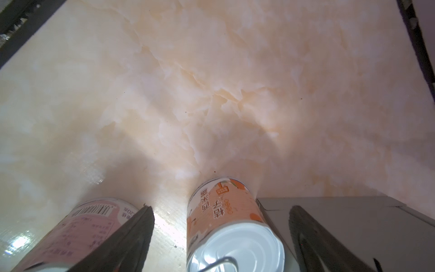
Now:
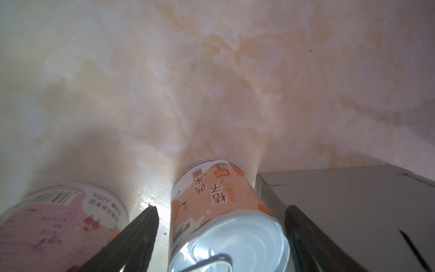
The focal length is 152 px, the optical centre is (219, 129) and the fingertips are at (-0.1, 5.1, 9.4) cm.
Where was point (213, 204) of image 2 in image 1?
[214, 218]
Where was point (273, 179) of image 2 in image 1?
[269, 204]
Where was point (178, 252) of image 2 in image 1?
[190, 259]
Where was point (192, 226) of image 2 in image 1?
[199, 237]
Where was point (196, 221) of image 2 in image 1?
[202, 233]
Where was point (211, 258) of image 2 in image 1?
[218, 260]
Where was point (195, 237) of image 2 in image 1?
[201, 246]
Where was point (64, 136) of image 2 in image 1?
[108, 163]
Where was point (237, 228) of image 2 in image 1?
[236, 235]
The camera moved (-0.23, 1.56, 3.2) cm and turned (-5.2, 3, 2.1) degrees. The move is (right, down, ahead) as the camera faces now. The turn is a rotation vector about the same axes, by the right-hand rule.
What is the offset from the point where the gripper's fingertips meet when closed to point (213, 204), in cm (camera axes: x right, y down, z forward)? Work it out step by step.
Same point in image 1: (214, 218)
Lens distortion: small
With the camera's turn undone = (214, 218) rotated by (5.2, -3, -2.1) degrees = (209, 201)
Shift in x = 209 − 213 = -4 px, too small to triangulate
Estimated depth ≈ 8.8 cm
Right of the camera ≈ -0.4 cm
Down from the camera ≈ 4.1 cm
From the fingertips = (right, down, depth) − fingertips = (-0.4, 4.1, 8.8) − (-0.1, 5.1, 9.4) = (-0.3, -1.0, -0.6) cm
Between the fingers? maybe
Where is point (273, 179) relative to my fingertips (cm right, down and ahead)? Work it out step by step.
Same point in image 1: (269, 204)
Lens distortion: small
With the camera's turn undone = (269, 204) rotated by (5.2, -3, -2.1) degrees = (261, 185)
Shift in x = 261 − 273 = -12 px
Pixels from centre = 261 − 219 = 42 px
Depth = (focal length × move right − pixels from centre × move ahead) / shift = (152 × (-0.23) − 42 × 3.2) / (-12) = (-34.96 − 134.4) / (-12) = -169.36 / (-12) = 14.1 cm
Right of the camera ≈ 5.0 cm
Down from the camera ≈ 4.3 cm
From the fingertips = (right, down, depth) − fingertips = (5.0, 4.3, 14.1) − (-0.1, 5.1, 9.4) = (5.1, -0.8, 4.7) cm
Between the fingers? no
